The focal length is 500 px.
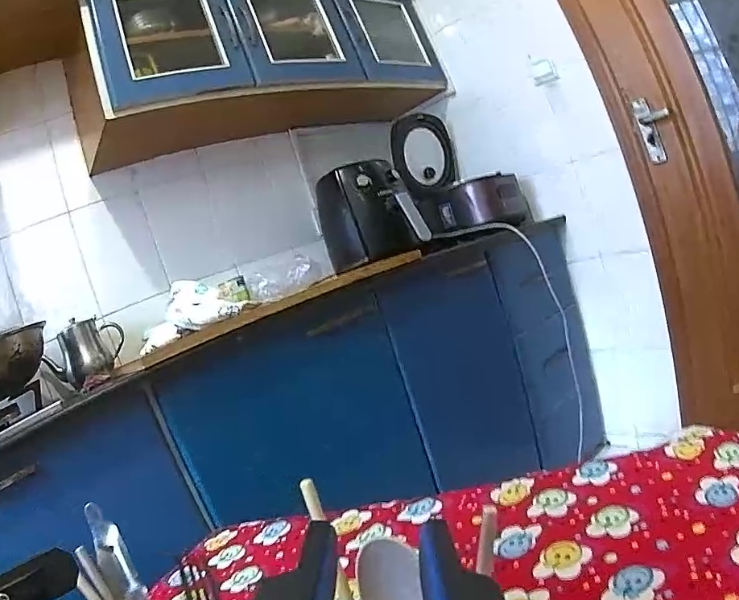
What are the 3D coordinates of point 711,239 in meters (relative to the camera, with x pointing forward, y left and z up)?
(1.079, -0.889, 0.212)

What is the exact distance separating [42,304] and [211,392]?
0.63m

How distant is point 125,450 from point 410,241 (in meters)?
0.86

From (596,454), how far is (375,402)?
94.3 centimetres

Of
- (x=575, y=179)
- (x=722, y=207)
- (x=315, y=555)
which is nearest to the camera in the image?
(x=315, y=555)

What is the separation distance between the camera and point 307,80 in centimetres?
120.7

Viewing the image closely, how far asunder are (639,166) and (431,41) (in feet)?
2.70

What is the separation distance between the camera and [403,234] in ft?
4.16

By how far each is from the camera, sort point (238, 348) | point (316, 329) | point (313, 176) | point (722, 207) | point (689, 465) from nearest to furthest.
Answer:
1. point (689, 465)
2. point (238, 348)
3. point (316, 329)
4. point (722, 207)
5. point (313, 176)

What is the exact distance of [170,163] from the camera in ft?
4.17

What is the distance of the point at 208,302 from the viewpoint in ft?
2.75

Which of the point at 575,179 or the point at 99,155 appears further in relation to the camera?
the point at 575,179

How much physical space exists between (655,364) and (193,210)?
1.40 m

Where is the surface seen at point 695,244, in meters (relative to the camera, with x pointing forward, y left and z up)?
(1.119, -0.861, 0.195)

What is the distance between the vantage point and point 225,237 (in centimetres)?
133.7

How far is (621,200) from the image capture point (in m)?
1.27

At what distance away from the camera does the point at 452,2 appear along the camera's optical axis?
1.45 metres

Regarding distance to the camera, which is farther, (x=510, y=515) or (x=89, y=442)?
(x=89, y=442)

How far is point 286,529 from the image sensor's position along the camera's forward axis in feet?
1.48

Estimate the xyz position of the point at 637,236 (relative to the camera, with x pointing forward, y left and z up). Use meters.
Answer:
(1.263, -0.756, 0.215)

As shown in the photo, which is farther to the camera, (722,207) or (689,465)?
(722,207)

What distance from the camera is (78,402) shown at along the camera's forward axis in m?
0.60

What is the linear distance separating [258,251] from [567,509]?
1.20 metres
